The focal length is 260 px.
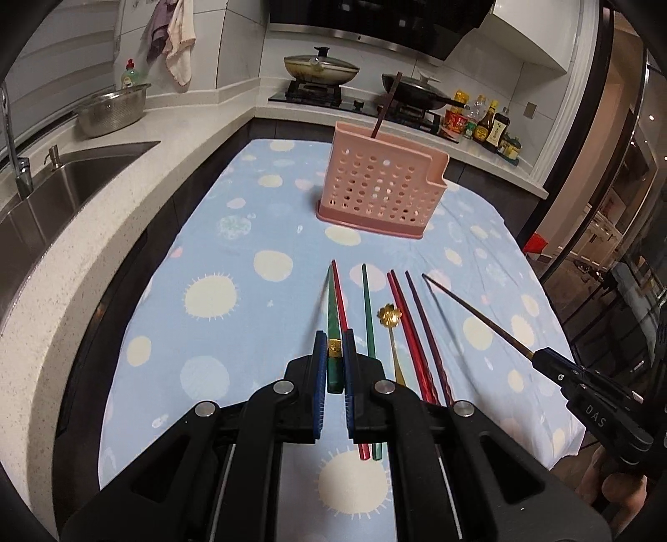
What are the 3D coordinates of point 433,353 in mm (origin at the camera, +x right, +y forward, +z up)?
(113, 266, -95)

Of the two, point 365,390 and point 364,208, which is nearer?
point 365,390

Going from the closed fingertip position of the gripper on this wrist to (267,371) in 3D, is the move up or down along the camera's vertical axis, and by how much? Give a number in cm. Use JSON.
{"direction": "down", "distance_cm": 5.9}

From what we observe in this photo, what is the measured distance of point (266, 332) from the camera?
0.812ft

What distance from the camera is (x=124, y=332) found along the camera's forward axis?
0.222 meters

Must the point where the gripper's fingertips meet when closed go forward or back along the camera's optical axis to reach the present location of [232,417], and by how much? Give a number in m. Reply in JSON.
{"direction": "back", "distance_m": 0.067}

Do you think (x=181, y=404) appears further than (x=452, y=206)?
No

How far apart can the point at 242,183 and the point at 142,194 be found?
0.191m

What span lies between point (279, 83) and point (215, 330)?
132.9cm

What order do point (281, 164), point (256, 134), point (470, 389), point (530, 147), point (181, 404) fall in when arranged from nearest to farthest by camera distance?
point (181, 404)
point (470, 389)
point (281, 164)
point (256, 134)
point (530, 147)

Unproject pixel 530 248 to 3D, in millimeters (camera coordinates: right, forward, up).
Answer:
(1230, 1261, 140)

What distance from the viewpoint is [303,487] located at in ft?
0.496

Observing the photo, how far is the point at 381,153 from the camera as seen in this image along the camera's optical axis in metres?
0.309

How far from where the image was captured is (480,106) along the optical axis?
3.404 ft

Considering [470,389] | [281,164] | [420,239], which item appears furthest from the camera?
[281,164]

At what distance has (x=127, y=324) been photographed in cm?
22.9

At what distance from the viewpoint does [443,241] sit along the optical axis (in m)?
0.429

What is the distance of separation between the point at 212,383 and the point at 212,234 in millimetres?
205

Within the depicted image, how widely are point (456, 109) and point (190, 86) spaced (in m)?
1.292

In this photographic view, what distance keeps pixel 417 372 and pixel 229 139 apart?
2.075 feet

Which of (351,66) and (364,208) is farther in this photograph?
(351,66)

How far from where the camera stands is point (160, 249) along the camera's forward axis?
324 mm

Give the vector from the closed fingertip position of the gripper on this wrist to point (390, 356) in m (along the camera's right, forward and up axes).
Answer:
(0.060, 0.127, -0.056)

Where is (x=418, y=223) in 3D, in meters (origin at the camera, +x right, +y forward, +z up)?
(0.138, 0.399, 0.077)

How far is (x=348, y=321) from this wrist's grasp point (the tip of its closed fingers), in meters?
0.149

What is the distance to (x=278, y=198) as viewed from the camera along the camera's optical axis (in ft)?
1.338

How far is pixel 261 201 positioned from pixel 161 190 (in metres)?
0.164
